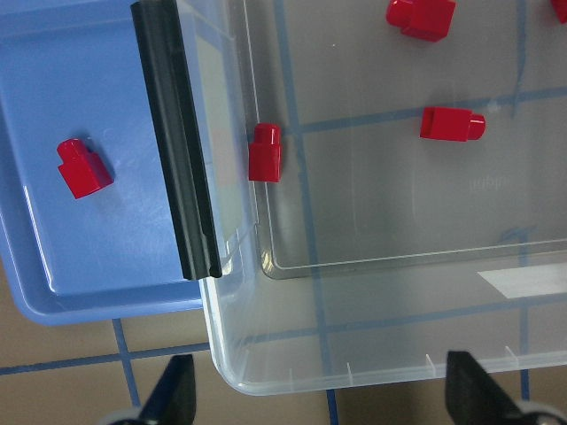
> quick check: the spot at pixel [195, 204] or the spot at pixel [384, 181] closer to cam?
From the camera's viewpoint, the closer of the spot at pixel [195, 204] and the spot at pixel [384, 181] is the spot at pixel [195, 204].
> quick check: the spot at pixel [134, 95] or the spot at pixel [191, 87] closer to cam?
From the camera's viewpoint, the closer of the spot at pixel [134, 95] and the spot at pixel [191, 87] is the spot at pixel [191, 87].
> quick check: the spot at pixel [197, 186] or the spot at pixel [350, 119] closer to cam?
From the camera's viewpoint, the closer of the spot at pixel [197, 186] and the spot at pixel [350, 119] is the spot at pixel [197, 186].
